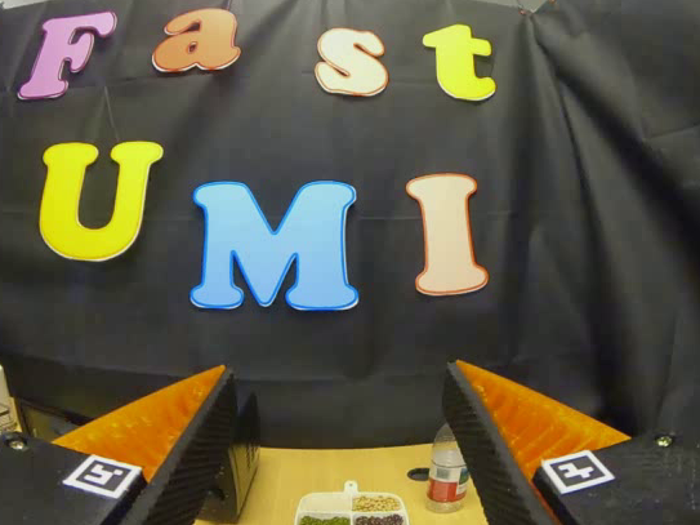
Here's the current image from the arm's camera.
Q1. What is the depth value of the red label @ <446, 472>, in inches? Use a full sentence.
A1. The estimated depth of the red label @ <446, 472> from the camera is 19 in.

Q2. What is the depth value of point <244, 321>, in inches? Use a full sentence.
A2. The estimated depth of point <244, 321> from the camera is 31 in.

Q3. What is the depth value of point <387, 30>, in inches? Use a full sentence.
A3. The estimated depth of point <387, 30> from the camera is 36 in.

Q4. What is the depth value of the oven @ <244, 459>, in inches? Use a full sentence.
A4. The estimated depth of the oven @ <244, 459> from the camera is 21 in.

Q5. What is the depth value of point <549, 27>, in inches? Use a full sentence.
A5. The estimated depth of point <549, 27> from the camera is 36 in.

